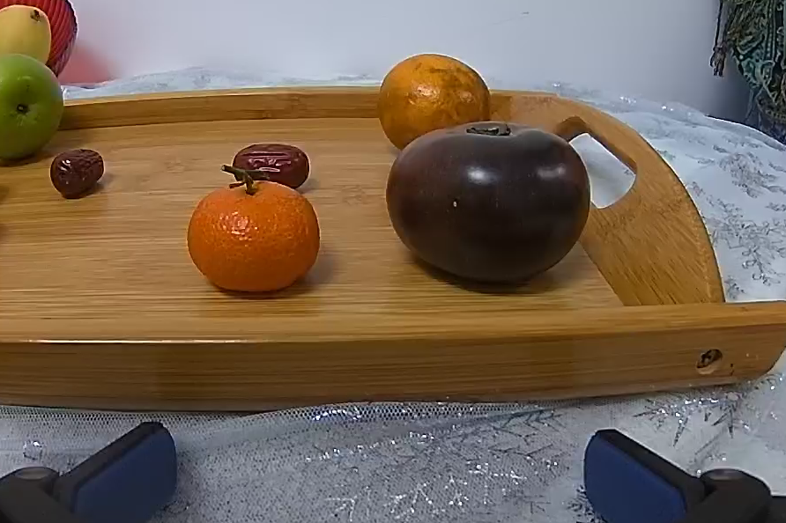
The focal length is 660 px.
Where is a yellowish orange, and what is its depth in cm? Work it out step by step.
Location: (434, 99)
Edge pixels: (376, 113), (481, 76)
Size in pixels = √((481 − 376)² + (113 − 76)²) = 111 px
Actual size ≈ 5.1 cm
Distance = focal length × actual size ÷ size in pixels = 660 × 5.1 ÷ 111 = 30.3 cm
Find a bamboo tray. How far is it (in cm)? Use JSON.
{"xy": [232, 355], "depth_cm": 15.2}
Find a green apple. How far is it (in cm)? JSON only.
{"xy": [13, 106], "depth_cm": 29.2}
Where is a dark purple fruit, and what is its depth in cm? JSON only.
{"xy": [489, 202], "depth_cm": 18.6}
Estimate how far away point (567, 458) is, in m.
0.157
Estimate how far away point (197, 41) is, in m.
0.671
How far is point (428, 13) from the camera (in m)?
0.669
